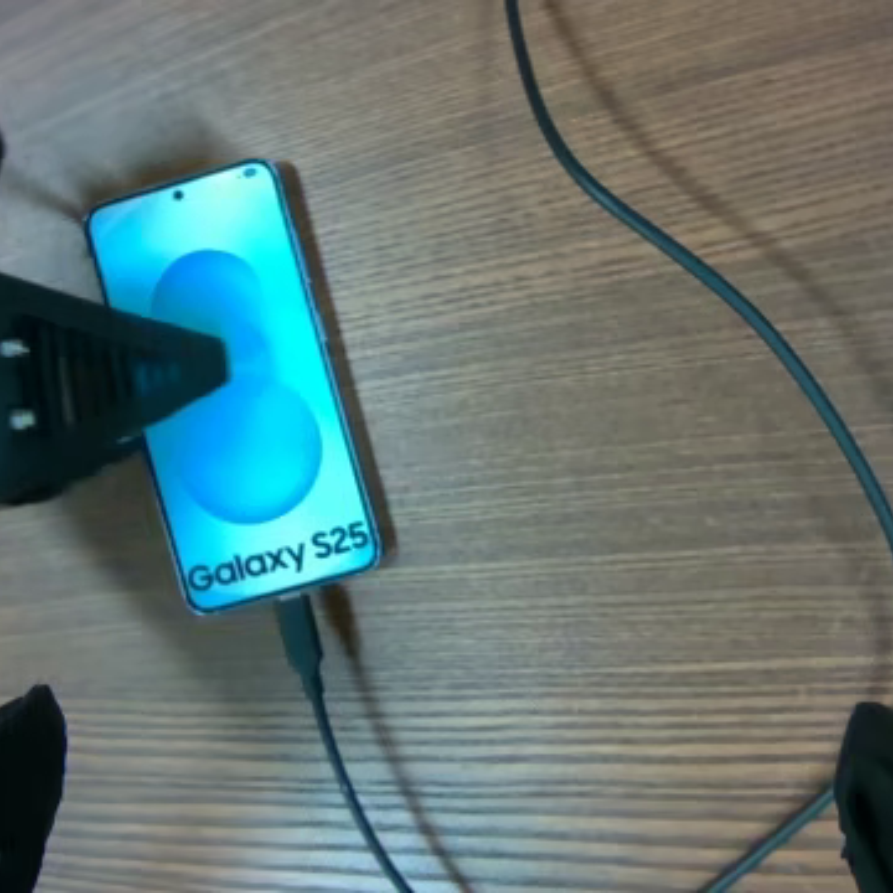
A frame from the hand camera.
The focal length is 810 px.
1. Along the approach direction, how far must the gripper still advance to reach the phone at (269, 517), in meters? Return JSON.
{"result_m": 0.175}
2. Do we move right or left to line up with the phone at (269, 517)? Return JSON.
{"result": "left"}
